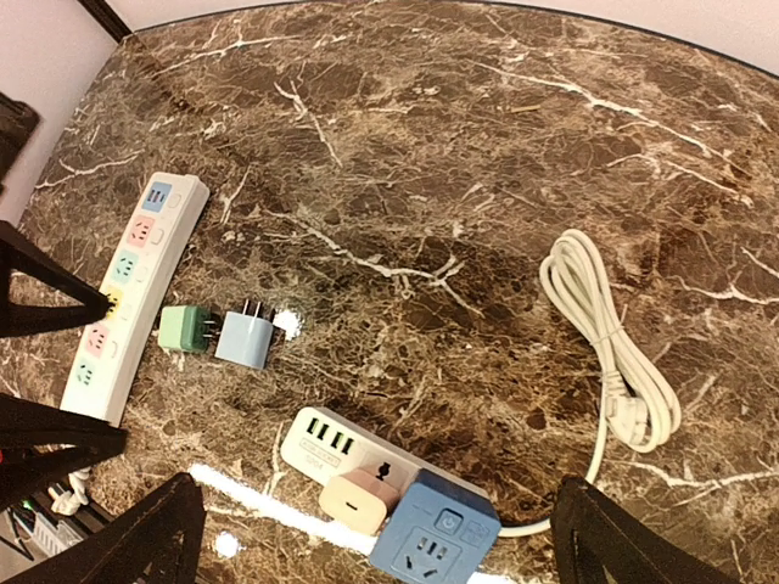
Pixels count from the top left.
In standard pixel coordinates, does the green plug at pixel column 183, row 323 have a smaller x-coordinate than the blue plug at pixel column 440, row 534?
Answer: yes
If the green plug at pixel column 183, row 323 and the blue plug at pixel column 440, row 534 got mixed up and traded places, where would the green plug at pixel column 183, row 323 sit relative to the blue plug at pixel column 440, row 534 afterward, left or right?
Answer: right
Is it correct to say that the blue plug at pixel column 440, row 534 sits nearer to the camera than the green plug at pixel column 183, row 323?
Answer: yes
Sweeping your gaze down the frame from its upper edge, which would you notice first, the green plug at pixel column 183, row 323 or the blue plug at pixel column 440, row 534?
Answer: the green plug
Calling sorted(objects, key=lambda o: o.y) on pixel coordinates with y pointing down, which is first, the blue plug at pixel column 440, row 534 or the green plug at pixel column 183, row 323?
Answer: the green plug
